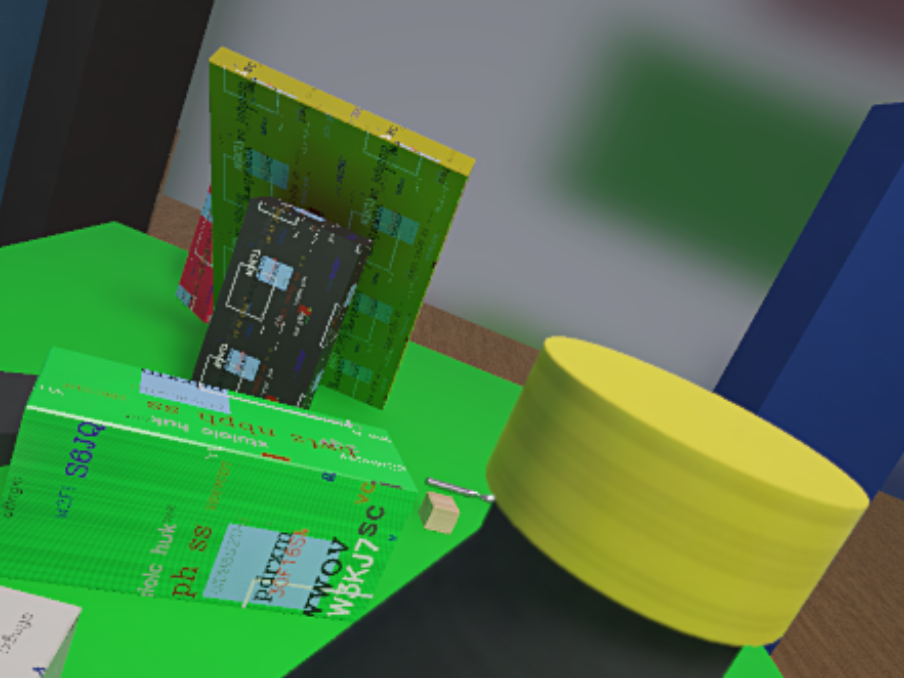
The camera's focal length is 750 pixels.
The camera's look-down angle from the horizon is 12 degrees.
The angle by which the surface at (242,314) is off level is 90 degrees.
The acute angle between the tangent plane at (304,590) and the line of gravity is 0 degrees.
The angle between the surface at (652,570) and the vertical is 0 degrees.
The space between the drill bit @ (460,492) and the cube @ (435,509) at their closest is 4.1cm.
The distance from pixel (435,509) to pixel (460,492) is 7.1cm.
